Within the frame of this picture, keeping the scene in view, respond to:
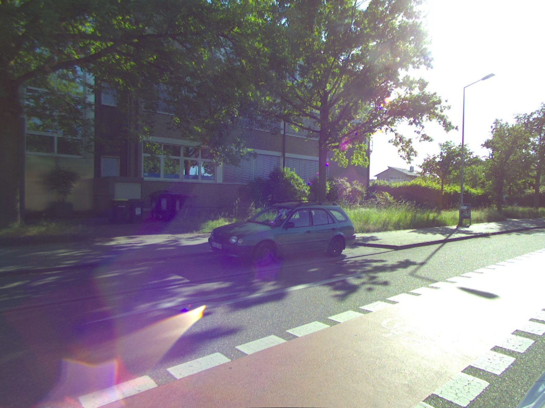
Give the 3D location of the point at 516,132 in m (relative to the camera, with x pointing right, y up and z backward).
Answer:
(22.62, 6.36, -30.29)

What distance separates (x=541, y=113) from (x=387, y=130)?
3135 cm

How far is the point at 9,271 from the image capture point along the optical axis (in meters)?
6.45

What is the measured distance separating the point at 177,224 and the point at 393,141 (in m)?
12.5

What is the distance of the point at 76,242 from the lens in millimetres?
9270

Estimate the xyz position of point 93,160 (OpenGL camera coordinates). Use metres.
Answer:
(-9.20, 2.15, -17.84)

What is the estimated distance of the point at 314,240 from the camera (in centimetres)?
865

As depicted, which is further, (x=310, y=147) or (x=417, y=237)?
(x=310, y=147)

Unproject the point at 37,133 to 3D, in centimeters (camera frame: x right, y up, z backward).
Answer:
(-1092, 320, -1625)

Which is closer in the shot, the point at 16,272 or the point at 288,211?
the point at 16,272

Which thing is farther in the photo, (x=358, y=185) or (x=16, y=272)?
(x=358, y=185)

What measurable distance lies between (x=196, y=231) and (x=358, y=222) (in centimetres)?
735

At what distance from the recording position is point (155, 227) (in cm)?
1304

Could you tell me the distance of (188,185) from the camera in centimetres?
2079

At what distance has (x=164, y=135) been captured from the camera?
65.0ft

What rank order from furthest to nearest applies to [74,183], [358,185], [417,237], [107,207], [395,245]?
[358,185] > [74,183] > [107,207] > [417,237] > [395,245]

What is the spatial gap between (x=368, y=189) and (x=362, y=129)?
636 inches

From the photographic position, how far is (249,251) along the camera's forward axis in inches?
296

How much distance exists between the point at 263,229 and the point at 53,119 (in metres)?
11.6

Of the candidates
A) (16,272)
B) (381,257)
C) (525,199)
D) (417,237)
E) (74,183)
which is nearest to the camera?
(16,272)

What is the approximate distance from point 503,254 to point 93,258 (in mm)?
10757

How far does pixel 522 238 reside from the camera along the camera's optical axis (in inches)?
535

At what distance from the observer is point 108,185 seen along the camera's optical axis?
14955 mm
